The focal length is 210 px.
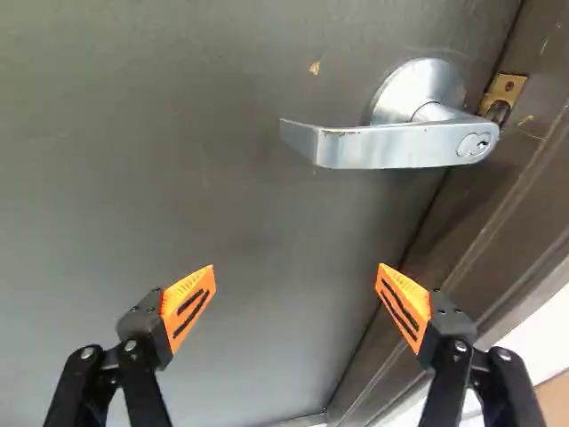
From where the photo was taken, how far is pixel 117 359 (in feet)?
0.330

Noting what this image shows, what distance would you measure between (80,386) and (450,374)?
0.159m

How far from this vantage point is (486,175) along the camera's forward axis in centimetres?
18.9

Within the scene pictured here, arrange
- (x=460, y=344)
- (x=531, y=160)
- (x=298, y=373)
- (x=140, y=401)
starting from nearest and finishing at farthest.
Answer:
(x=140, y=401)
(x=460, y=344)
(x=531, y=160)
(x=298, y=373)

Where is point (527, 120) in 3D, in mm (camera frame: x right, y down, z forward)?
(179, -78, 155)

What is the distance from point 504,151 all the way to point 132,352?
11.43 inches

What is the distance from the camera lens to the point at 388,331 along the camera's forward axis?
34.6 cm

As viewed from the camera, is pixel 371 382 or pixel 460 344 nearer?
pixel 460 344

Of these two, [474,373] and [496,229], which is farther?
[496,229]

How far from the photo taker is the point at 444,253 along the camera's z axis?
239 mm

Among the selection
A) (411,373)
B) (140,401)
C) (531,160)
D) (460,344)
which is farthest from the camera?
(411,373)

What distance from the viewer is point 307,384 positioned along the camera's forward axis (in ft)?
1.609

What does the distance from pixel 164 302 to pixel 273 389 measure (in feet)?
1.542

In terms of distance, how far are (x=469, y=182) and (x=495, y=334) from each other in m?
0.161

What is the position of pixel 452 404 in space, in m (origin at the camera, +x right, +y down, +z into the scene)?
(0.062, 0.071, 0.080)

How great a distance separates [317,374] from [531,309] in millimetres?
412

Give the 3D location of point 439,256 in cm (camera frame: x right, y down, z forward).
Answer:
(17.1, 3.9, 24.5)

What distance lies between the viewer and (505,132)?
0.557ft

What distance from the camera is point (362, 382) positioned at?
0.447m

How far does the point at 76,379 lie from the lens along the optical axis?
0.286ft

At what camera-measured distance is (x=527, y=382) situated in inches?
3.36

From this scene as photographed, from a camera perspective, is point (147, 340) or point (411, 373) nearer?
point (147, 340)
